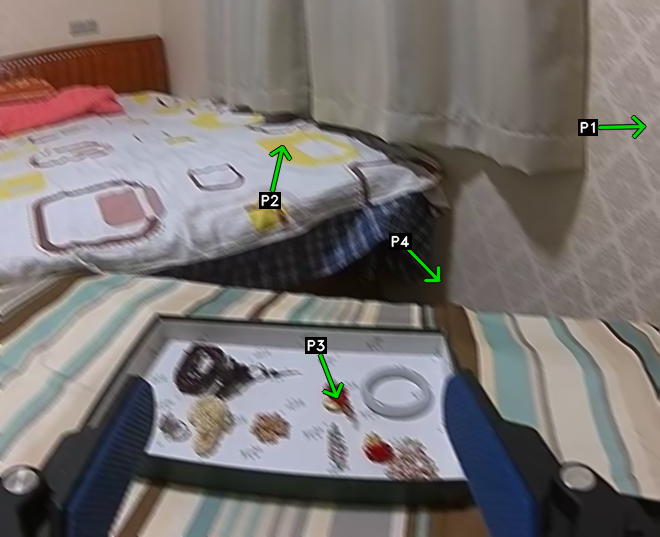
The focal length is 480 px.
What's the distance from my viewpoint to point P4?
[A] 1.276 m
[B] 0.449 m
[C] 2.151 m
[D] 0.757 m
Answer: [A]
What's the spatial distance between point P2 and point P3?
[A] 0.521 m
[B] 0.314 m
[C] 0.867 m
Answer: [C]
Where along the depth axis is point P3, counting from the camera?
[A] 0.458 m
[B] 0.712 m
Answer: [A]
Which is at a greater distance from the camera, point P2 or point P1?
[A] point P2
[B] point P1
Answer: [A]
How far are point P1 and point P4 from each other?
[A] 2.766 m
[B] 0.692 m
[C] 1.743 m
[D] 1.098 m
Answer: [B]
